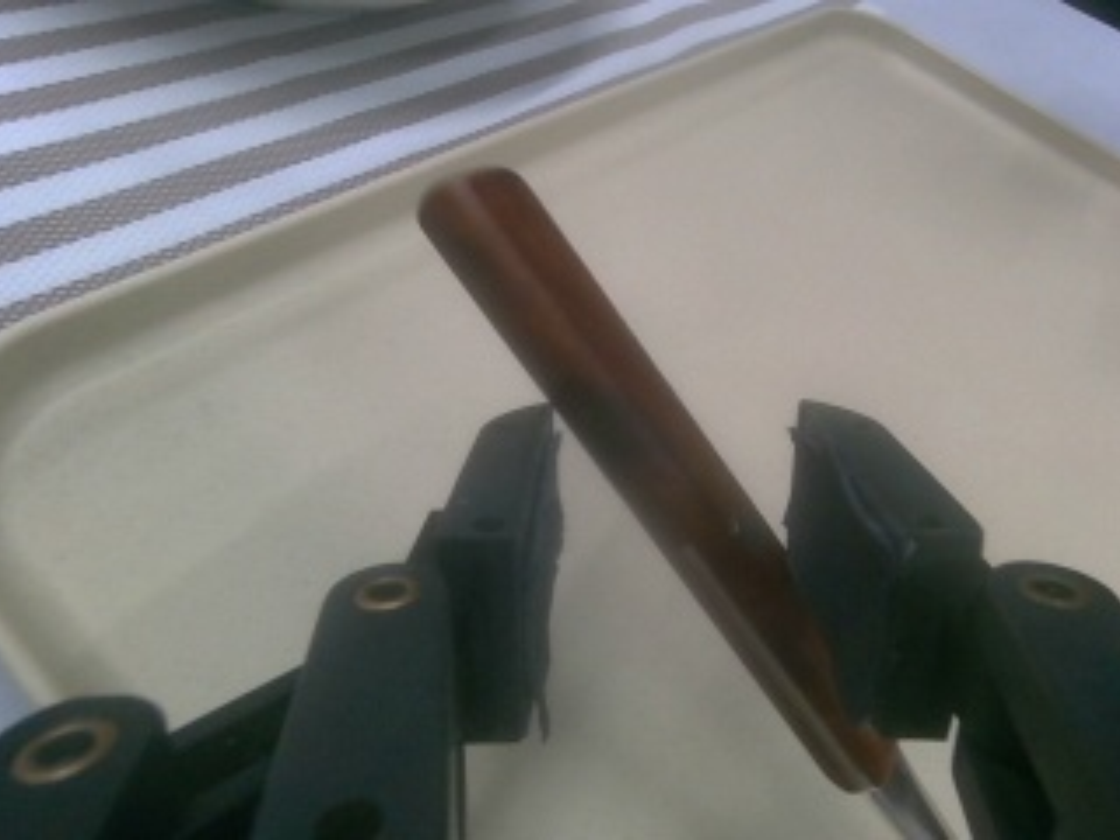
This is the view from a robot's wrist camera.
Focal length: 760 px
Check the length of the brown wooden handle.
about 9.2 centimetres
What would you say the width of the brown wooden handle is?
about 1.2 centimetres
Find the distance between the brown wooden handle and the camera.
about 8.3 centimetres
